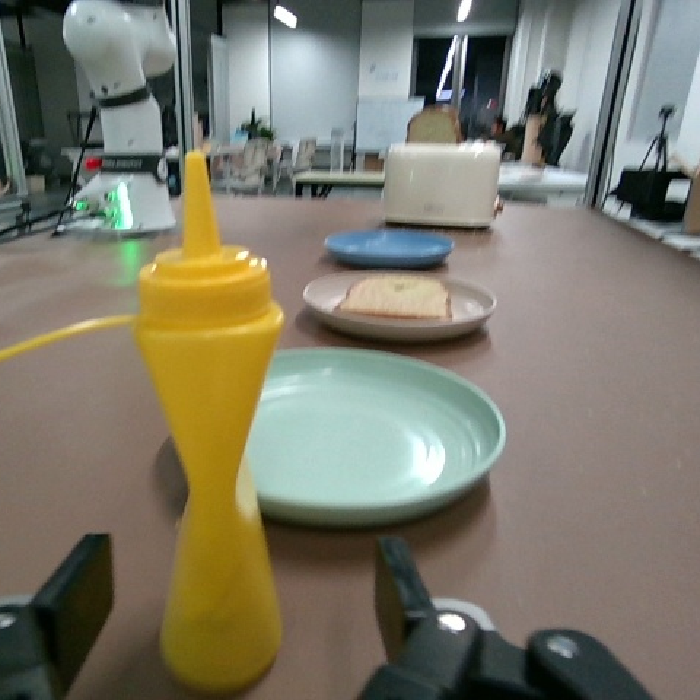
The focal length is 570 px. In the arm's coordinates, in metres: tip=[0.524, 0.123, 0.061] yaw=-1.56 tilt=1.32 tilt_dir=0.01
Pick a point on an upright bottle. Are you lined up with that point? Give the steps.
Upright bottle: at (210, 438)
Spot straight below the gripper: below the image
Gap right in the image ≈ -0.010 m
Gap up in the image ≈ 0.007 m
Image right, in the arm's axes = (cos(yaw), sin(yaw)) = (cos(-1.56), sin(-1.56)) = (0.011, -1.000)
Image up, in the arm's axes = (-sin(yaw), cos(yaw)) = (1.000, 0.011)
Move = gap right × image right + gap up × image up = -0.010 × (0.011, -1.000) + 0.007 × (1.000, 0.011) = (0.007, 0.010) m
New position = tip + move = (0.524, 0.123) + (0.007, 0.010) = (0.531, 0.133) m
Distance to move = √(0.007² + 0.010²) = 0.012 m
Lined up (within 0.02 m)? 0.012 < 0.02, so yes
